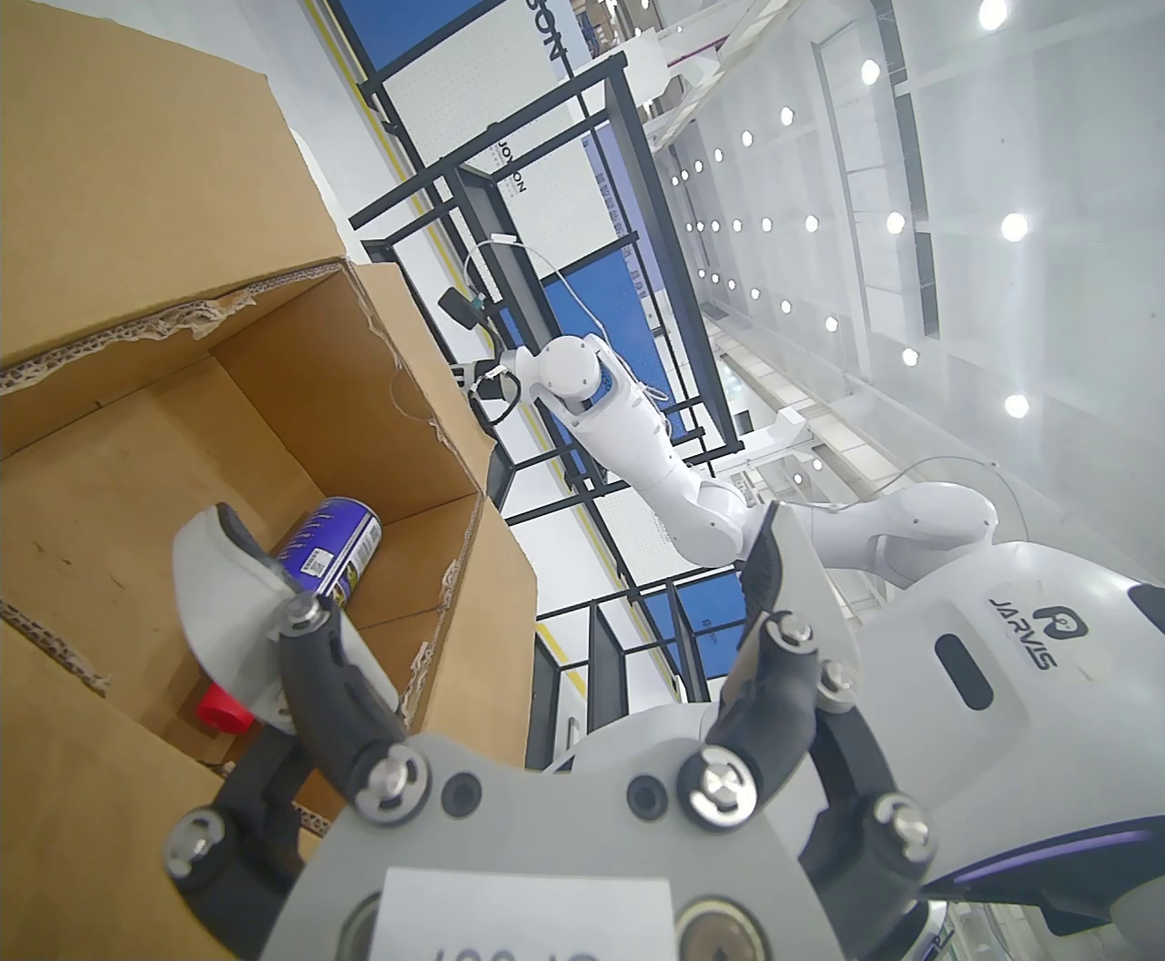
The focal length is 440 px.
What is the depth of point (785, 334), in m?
5.981
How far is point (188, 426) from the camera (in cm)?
31.9
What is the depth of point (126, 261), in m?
0.153
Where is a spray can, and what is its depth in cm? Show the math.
Pixel: (334, 545)
Edges: (297, 526), (366, 564)
Apparent size = sqrt((366 - 297)^2 + (564 - 526)^2) = 79 px
True size ≈ 6.3 cm
Distance from the camera = focal length * true size / apparent size = 440 * 6.3 / 79 = 35.1 cm
